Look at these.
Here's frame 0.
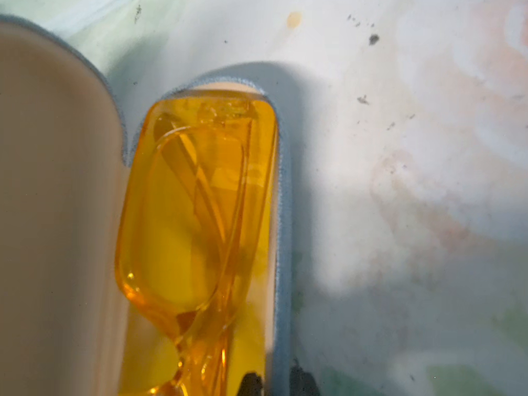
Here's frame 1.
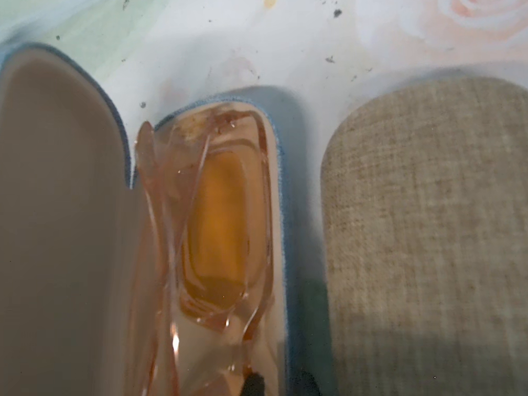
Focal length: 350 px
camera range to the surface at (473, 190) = 7.8 cm.
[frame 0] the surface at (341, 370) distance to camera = 10.9 cm.
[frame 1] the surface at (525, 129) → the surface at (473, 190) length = 1.8 cm.
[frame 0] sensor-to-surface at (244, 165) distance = 10.7 cm.
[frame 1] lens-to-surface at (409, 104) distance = 8.9 cm.
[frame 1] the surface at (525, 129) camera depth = 7.9 cm.
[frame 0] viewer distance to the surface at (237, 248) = 10.3 cm.
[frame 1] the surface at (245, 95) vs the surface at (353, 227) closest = The surface at (353, 227).
